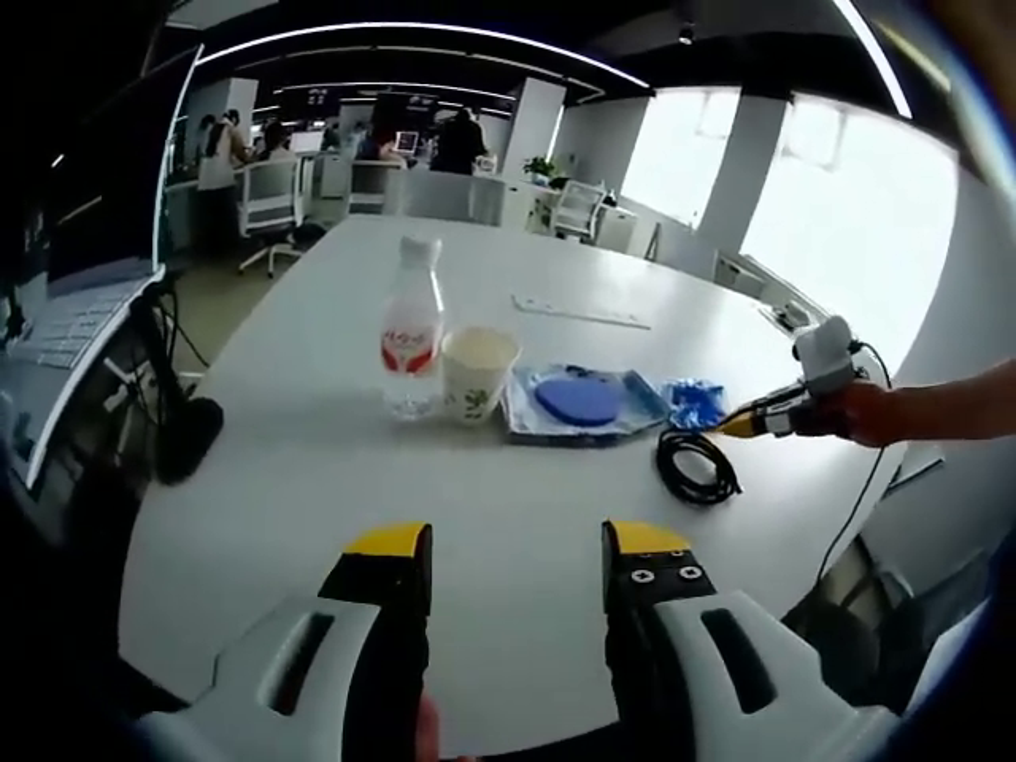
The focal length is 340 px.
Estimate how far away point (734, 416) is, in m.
0.340
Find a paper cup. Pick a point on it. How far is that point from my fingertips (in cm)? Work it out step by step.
Where the fingertips would meet: pixel (511, 508), depth ≈ 12.4 cm
Paper cup: pixel (478, 356), depth ≈ 30.5 cm
Ahead = object depth − fingertip depth = 30.5 − 12.4 = 18.1 cm
Right of the fingertips ≈ -3.4 cm
Down from the fingertips ≈ -7.1 cm
Total distance = √(ahead² + right² + down²) = √(18.1² + (-3.4)² + (-7.1)²) = 19.7 cm
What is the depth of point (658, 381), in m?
0.483
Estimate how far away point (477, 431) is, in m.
0.326
